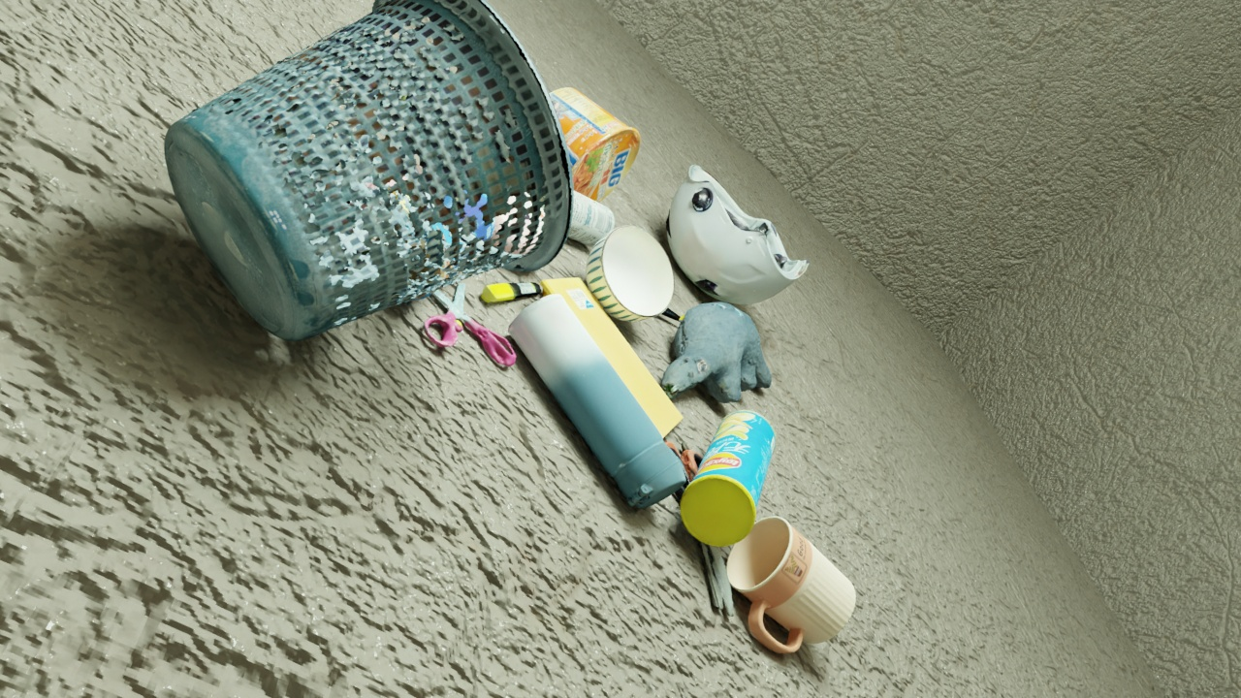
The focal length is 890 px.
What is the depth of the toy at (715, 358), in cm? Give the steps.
Opposite edges: (660, 380), (771, 379)
True size parallel to the image plane ≈ 14.9 cm
Apparent size = √((771 - 660)² + (380 - 379)²) = 111 px
Depth = focal length · true size / apparent size = 890 · 14.9 / 111 = 119.5 cm
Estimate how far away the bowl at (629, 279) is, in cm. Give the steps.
Opposite edges: (629, 225), (629, 321)
True size parallel to the image plane ≈ 11.7 cm
Apparent size = 321 - 225 = 96 px
Depth = focal length · true size / apparent size = 890 · 11.7 / 96 = 108.5 cm
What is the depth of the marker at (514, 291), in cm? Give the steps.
Opposite edges: (480, 295), (542, 289)
True size parallel to the image plane ≈ 6.5 cm
Apparent size = √((542 - 480)² + (295 - 289)²) = 62 px
Depth = focal length · true size / apparent size = 890 · 6.5 / 62 = 93.3 cm
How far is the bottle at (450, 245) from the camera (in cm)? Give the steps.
Opposite edges: (388, 222), (504, 222)
True size parallel to the image plane ≈ 10.8 cm
Apparent size = 504 - 388 = 116 px
Depth = focal length · true size / apparent size = 890 · 10.8 / 116 = 82.9 cm
